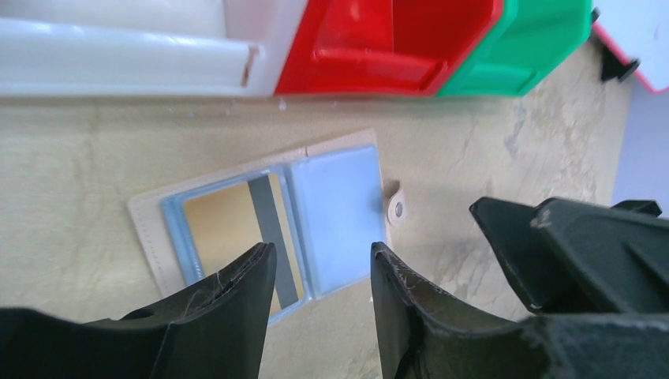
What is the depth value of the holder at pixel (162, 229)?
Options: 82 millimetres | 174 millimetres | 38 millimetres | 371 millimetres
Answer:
174 millimetres
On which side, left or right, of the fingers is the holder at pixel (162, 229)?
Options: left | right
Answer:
left
